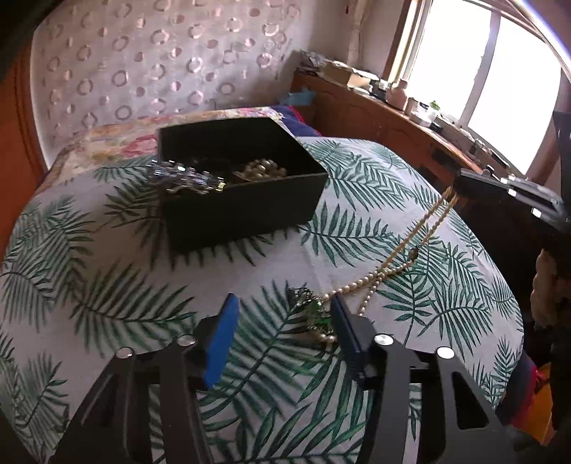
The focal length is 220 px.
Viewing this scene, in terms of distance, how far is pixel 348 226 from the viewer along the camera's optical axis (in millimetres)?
216

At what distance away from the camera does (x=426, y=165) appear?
1022 millimetres

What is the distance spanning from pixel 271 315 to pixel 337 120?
173.2 cm

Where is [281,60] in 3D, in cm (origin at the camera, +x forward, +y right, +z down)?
(151.0, -3.5, -167.9)

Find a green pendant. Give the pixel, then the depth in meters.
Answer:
(316, 316), 0.144 meters

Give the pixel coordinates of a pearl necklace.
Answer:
(360, 284)

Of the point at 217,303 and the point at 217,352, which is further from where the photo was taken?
the point at 217,303

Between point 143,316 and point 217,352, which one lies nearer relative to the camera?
point 217,352

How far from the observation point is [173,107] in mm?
1438

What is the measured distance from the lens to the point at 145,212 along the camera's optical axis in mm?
178

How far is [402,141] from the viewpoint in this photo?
110.2cm

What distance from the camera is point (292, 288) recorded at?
0.161 metres

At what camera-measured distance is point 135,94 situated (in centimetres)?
114.4

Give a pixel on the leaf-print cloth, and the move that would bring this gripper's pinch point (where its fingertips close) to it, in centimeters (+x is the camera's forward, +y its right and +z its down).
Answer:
[118, 286], offset (-0.1, -12.7, -0.2)

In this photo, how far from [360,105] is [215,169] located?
4.894ft

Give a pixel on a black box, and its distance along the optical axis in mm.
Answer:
[243, 211], 154 mm

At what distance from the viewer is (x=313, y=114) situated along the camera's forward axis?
164.2 centimetres

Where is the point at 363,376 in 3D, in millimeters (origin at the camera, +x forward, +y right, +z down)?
(61, 26, 45)

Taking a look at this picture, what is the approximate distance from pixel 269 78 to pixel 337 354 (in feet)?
7.140

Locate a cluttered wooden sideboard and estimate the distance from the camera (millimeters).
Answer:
[375, 118], 1207 millimeters

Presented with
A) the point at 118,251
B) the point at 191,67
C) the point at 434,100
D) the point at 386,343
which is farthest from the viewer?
the point at 191,67

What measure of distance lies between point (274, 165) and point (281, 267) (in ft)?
0.308
